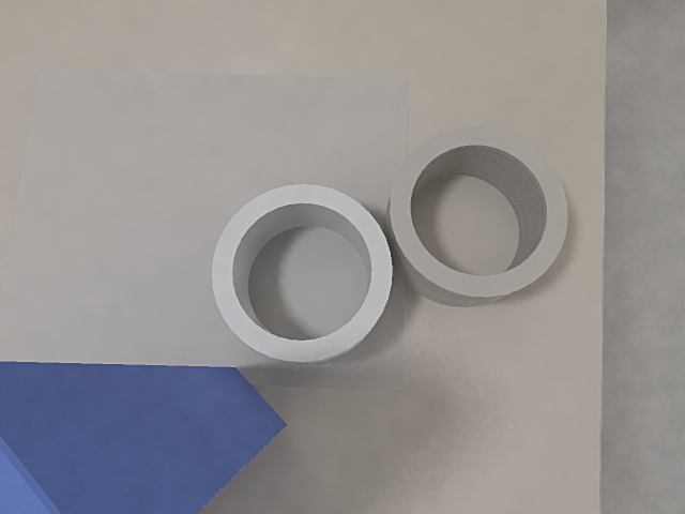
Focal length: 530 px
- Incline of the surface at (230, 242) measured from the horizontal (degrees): 0
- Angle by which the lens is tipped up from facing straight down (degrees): 12
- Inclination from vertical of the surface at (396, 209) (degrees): 90
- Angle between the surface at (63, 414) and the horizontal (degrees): 90
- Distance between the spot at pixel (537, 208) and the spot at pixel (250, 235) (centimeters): 16.7
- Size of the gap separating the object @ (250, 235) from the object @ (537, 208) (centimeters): 0.5
